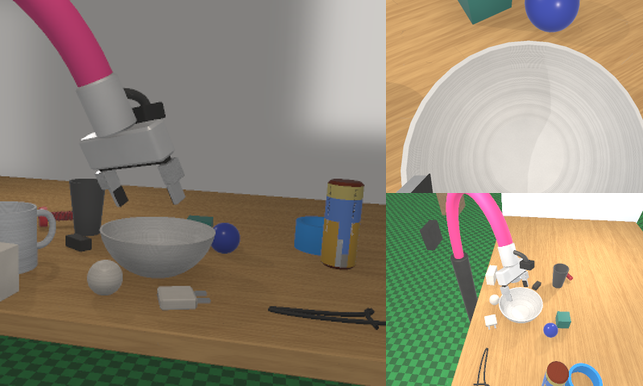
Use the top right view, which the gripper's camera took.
<question>Looking at the image, is the bowl at pixel (530,152) situated on the gripper's left or right?</question>
<answer>Left</answer>
<question>Tell me the sideways offset of the ball at pixel (552,2) relative to the end effector.</question>
<answer>Right: 0.7 centimeters</answer>
<question>How far in front of the end effector tip, along its axis, is the bowl at pixel (530,152)?</question>
<answer>9.4 centimeters</answer>
